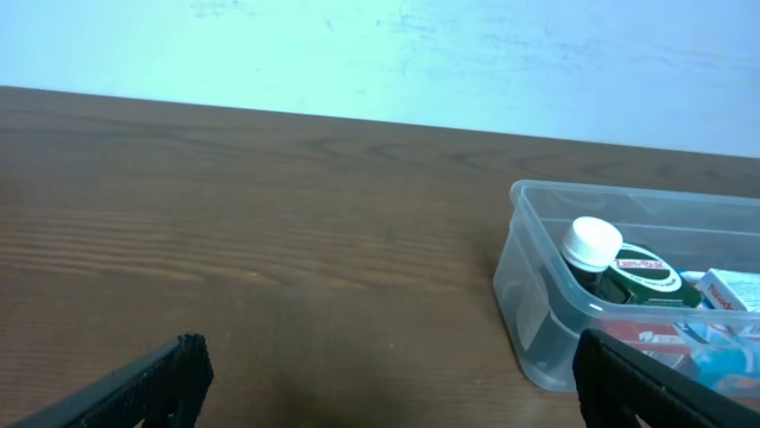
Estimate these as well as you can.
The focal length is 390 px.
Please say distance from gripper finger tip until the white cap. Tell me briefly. Distance from the fingertips to the white cap: 0.182 m.
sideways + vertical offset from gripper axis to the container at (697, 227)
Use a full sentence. To line the gripper up with the container at (697, 227) in its own frame, it should move 0.280 m to the right and 0.088 m down.
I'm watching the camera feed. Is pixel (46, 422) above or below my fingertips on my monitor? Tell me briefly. Pixel (46, 422) appears below the fingertips in the shot.
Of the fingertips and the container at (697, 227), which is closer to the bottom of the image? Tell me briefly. The fingertips are closer to the bottom edge than the container at (697, 227).
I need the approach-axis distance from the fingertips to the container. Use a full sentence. In the gripper's forward direction, the gap from the tips to the container measures 0.231 m.
